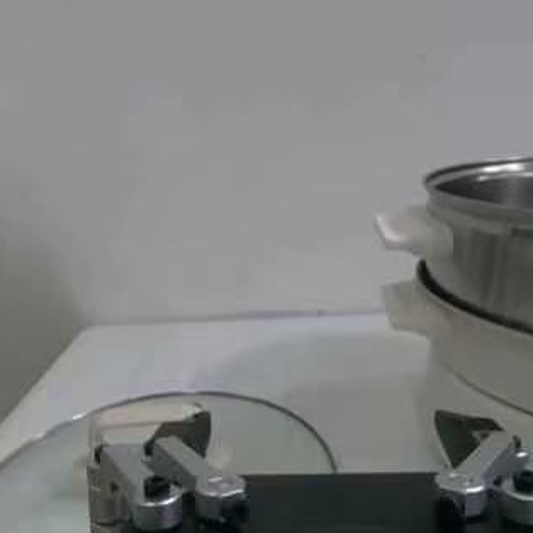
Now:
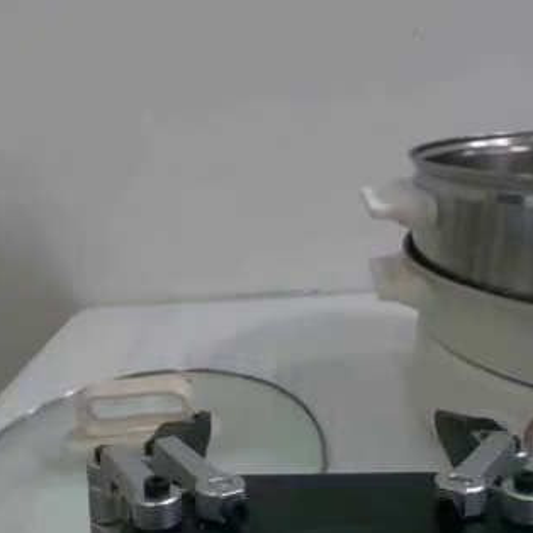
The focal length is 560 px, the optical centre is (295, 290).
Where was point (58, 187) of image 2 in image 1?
[67, 206]
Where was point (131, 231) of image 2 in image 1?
[139, 251]
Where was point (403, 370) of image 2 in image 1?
[412, 395]
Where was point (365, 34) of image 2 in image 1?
[375, 57]
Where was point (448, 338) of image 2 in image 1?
[462, 369]
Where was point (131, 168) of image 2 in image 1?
[140, 188]
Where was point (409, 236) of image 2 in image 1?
[423, 264]
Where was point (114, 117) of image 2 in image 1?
[124, 138]
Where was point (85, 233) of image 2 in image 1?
[93, 252]
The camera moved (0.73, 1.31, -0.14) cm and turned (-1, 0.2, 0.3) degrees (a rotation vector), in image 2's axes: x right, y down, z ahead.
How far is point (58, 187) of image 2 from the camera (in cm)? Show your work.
Same point in image 1: (67, 206)
Lens distortion: small
Without the rotation = (67, 206) rotated by (1, -0.2, -0.3) degrees = (64, 197)
Disparity in y = 197 - 187 = 10 px
Pixels from centre = 197 - 290 = -93 px
Depth = (focal length · move down - pixels from centre · move ahead) / disparity = (560 · 1.31 - (-93) · (-0.14)) / 10 = (733.6 - 13.02) / 10 = 720.58 / 10 = 72.1 cm
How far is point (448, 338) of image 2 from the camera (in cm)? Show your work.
Same point in image 1: (462, 369)
Lens distortion: small
Without the rotation = (462, 369) rotated by (1, -0.2, -0.3) degrees = (460, 358)
Disparity in y = 358 - 338 = 20 px
Pixels from centre = 358 - 290 = 68 px
Depth = (focal length · move down - pixels from centre · move ahead) / disparity = (560 · 1.31 - 68 · (-0.14)) / 20 = (733.6 - (-9.52)) / 20 = 743.12 / 20 = 37.2 cm
